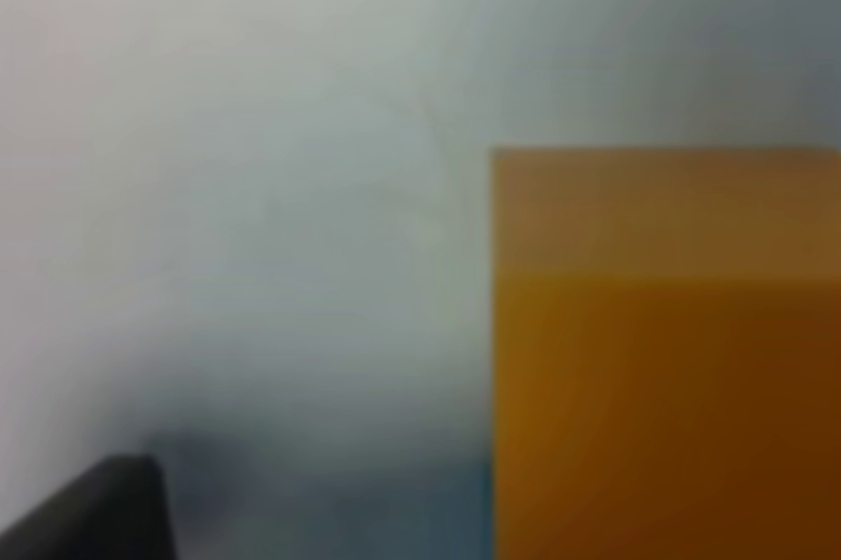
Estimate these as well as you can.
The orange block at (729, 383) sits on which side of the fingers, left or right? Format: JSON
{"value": "right"}
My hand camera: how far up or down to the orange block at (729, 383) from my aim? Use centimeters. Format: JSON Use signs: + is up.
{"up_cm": 2.9}
